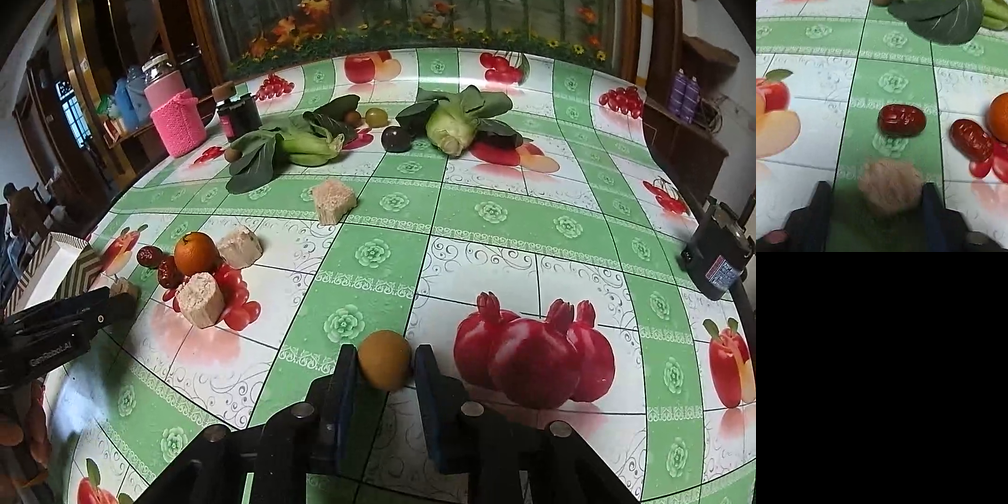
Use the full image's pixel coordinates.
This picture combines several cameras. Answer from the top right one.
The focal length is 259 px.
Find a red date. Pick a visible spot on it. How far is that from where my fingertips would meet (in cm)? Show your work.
Where the fingertips would meet: at (874, 195), depth ≈ 13.1 cm
Red date: at (902, 119), depth ≈ 14.0 cm
Ahead = object depth − fingertip depth = 14.0 − 13.1 = 0.9 cm
Right of the fingertips ≈ 1.5 cm
Down from the fingertips ≈ -3.9 cm
Distance = √(ahead² + right² + down²) = √(0.9² + 1.5² + (-3.9)²) = 4.3 cm
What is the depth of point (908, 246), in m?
0.114
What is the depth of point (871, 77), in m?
0.180
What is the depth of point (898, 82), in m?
0.178
